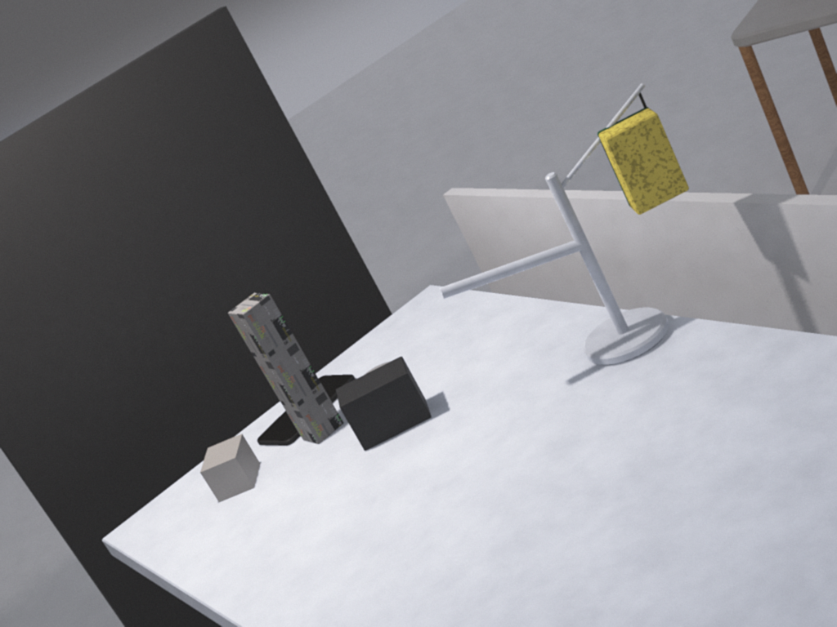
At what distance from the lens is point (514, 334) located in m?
1.824

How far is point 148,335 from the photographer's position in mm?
2079

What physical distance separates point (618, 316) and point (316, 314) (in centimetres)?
71.0

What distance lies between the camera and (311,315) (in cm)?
222.7

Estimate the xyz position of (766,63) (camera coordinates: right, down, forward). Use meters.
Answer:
(1.066, -0.768, 4.268)

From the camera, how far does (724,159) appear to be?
376.4 cm

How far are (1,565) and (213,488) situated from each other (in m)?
2.071

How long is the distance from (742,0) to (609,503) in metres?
3.904

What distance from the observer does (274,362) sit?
5.777ft

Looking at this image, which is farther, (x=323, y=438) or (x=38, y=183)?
(x=38, y=183)

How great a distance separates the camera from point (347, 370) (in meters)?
1.973

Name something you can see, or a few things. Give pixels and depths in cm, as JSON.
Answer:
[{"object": "sponge", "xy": [643, 160], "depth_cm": 155.3}]

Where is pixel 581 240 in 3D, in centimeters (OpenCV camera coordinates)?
(18.8, -8.4, 160.5)

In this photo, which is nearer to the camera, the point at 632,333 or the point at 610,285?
the point at 632,333

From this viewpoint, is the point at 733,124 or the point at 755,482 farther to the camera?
the point at 733,124

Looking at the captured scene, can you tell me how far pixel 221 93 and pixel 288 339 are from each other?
0.516m

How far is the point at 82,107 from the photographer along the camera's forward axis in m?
1.994

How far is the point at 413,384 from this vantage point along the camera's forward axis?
5.595ft
